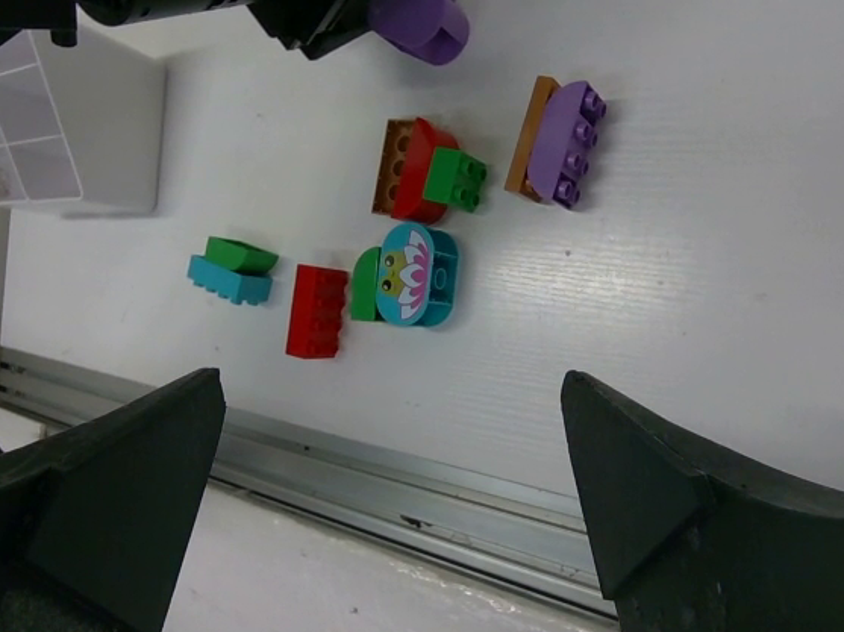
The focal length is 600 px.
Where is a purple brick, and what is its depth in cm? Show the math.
Position in the image: (567, 138)
Opposite edges: (548, 200), (583, 82)
Apparent size = sqrt((583 - 548)**2 + (200 - 82)**2) = 123 px
True size ~ 6.2 cm
Depth = focal length * true size / apparent size = 600 * 6.2 / 123 = 30.2 cm
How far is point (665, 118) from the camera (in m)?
0.309
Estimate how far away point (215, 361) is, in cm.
49.9
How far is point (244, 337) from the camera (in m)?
0.480
